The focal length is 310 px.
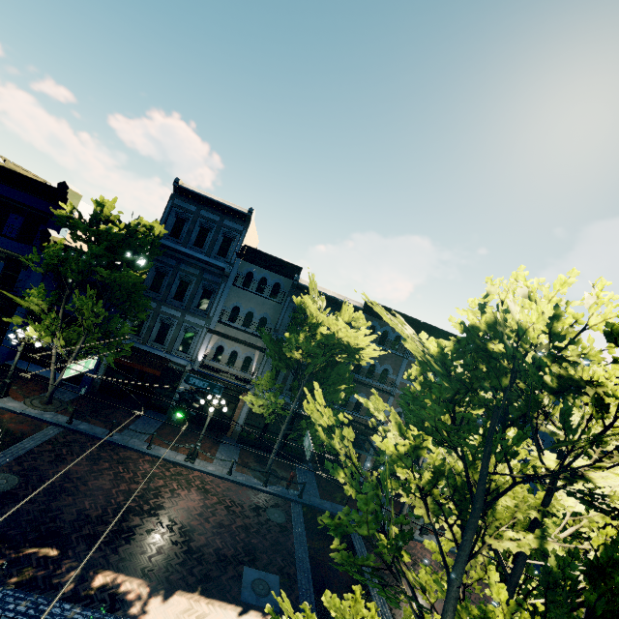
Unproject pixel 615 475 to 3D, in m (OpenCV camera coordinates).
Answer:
(4.54, 2.46, 4.59)

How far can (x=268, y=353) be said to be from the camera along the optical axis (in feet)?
53.7

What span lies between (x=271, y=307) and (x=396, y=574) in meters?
17.8

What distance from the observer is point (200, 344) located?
66.3 feet

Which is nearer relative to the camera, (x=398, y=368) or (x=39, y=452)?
(x=39, y=452)

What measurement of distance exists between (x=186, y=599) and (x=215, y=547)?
2234 millimetres

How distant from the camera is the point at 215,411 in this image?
20531mm

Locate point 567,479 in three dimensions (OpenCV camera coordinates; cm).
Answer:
(370, 243, 444)

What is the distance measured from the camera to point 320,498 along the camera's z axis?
17.4m

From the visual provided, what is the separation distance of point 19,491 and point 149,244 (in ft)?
37.4

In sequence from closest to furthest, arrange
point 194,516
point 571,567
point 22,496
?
point 571,567 → point 22,496 → point 194,516

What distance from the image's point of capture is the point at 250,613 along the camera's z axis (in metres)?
9.66

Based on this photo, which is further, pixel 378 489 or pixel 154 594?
pixel 154 594

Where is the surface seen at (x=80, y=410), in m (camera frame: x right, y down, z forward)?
(-12.46, 5.51, 16.86)

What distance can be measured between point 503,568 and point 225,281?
61.0 feet

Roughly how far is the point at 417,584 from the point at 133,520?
1073 centimetres

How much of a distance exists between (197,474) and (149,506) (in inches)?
130

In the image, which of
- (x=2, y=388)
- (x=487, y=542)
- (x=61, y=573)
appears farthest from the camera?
(x=2, y=388)

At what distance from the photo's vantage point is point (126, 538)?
10562mm

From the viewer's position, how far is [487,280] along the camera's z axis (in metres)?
6.68

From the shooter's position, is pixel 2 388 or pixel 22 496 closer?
pixel 22 496

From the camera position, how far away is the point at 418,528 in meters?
18.2

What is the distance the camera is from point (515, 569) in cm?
508
